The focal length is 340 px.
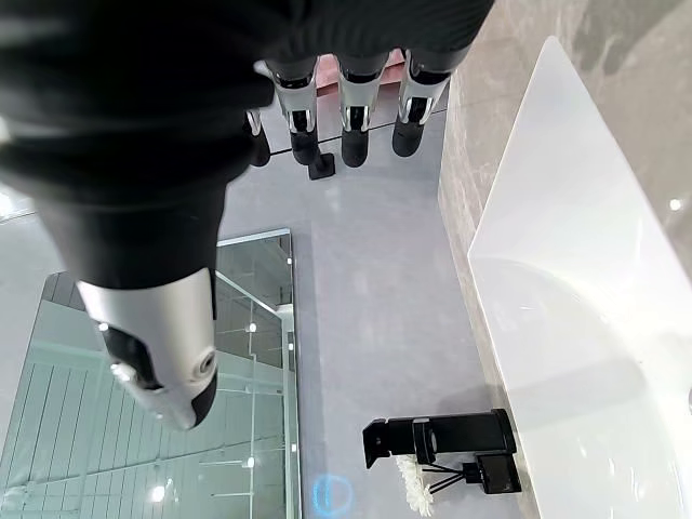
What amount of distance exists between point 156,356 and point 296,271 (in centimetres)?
64.6

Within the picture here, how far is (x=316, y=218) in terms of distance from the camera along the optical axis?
2.503 feet

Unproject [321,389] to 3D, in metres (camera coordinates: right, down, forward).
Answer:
(-0.013, 0.205, 0.614)

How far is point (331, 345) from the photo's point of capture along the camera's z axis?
0.64m

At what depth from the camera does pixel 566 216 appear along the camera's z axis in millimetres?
246

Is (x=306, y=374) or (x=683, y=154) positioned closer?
(x=683, y=154)

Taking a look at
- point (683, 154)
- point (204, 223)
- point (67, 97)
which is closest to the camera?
point (67, 97)

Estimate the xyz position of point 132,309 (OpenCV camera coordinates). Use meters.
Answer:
(-0.039, 0.007, 0.068)

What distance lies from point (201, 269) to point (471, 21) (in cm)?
8.0

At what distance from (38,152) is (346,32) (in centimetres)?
5.6

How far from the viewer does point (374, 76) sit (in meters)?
0.14

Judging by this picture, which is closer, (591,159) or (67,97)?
(67,97)

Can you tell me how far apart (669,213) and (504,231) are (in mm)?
168

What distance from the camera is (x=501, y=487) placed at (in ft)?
1.33

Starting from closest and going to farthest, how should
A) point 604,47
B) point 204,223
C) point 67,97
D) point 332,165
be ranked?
point 67,97 < point 204,223 < point 604,47 < point 332,165

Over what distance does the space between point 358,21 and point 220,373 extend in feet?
2.38

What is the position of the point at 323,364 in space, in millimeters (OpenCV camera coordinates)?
(-9, 164, 631)

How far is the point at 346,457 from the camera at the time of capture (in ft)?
1.83

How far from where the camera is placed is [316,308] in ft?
2.23

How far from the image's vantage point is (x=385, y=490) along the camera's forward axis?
519 millimetres

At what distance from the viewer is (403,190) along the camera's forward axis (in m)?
0.73

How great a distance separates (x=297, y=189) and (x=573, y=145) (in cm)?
66.2

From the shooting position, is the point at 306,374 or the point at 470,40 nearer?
the point at 470,40
